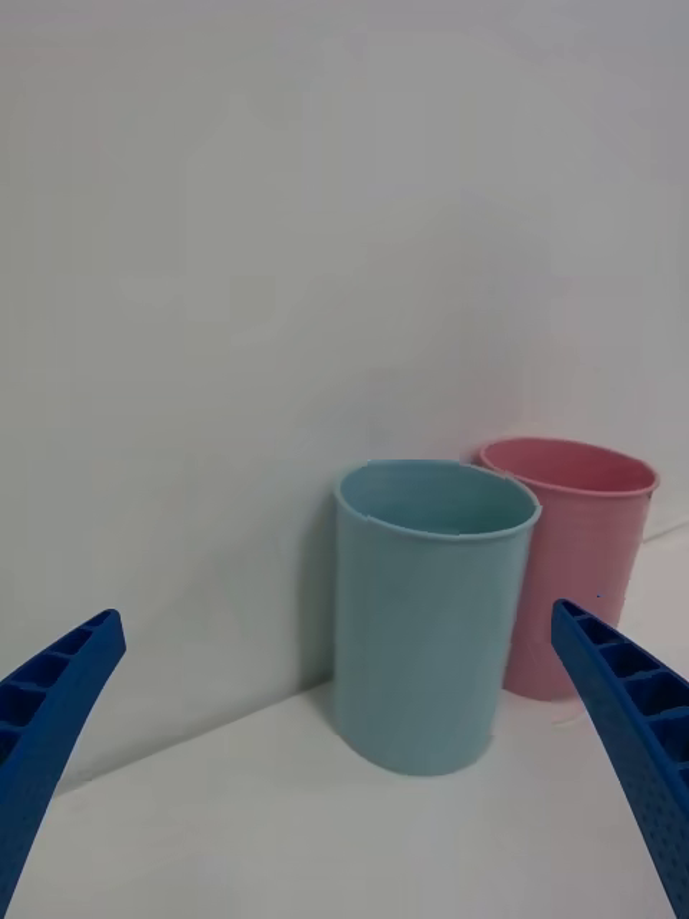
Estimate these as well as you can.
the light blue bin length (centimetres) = 26.8
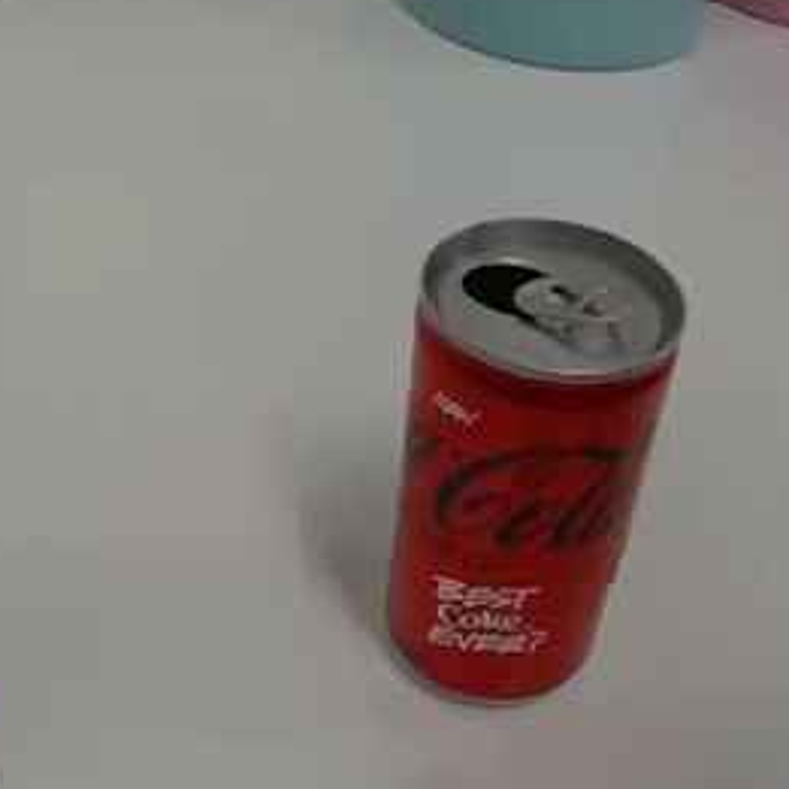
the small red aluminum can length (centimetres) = 10.7
